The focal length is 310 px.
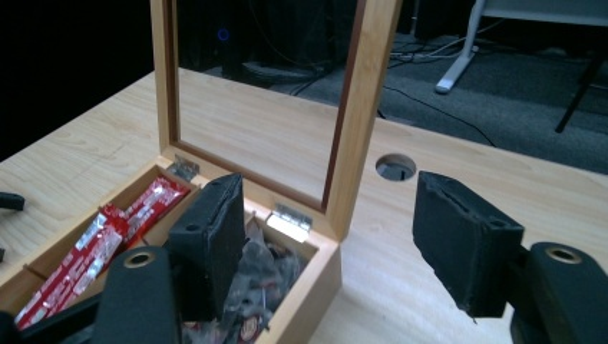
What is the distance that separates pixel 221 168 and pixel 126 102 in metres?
0.396

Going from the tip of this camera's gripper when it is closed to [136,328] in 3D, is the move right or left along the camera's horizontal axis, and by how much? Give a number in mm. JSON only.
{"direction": "left", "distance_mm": 35}

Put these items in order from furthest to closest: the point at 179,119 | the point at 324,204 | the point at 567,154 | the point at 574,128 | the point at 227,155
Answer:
the point at 574,128
the point at 567,154
the point at 179,119
the point at 227,155
the point at 324,204

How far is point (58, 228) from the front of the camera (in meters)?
0.382

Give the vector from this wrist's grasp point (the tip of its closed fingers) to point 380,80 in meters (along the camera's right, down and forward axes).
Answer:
(0.040, -0.064, 0.084)

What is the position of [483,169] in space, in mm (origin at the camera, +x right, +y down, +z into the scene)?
(216, -2, 371)

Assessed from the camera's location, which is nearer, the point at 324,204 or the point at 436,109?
the point at 324,204

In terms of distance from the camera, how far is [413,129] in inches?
17.12

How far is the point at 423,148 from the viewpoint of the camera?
0.408 meters

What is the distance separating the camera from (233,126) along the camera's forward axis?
296mm

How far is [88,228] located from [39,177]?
0.865 feet

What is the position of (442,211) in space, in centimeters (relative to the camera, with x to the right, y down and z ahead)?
(3.7, 1.1, 8.3)

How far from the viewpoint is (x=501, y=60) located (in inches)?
66.57

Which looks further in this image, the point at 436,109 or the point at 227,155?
the point at 436,109

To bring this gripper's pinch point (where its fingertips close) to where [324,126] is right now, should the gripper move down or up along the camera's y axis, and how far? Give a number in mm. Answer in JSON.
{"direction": "up", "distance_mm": 42}

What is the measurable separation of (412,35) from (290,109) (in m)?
2.050

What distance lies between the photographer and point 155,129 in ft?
1.658

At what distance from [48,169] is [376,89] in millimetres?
509

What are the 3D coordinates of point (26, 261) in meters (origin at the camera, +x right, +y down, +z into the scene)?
(-0.235, 0.076, 0.263)

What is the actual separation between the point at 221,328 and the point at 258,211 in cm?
9.6

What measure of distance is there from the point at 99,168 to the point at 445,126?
1.331m

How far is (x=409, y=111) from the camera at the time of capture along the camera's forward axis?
1.490 metres

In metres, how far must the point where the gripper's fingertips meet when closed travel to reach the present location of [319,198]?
0.140

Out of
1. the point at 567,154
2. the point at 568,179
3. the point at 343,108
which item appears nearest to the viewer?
the point at 343,108

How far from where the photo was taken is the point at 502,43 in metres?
1.748

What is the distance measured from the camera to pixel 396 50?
190.0 cm

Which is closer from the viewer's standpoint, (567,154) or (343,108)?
(343,108)
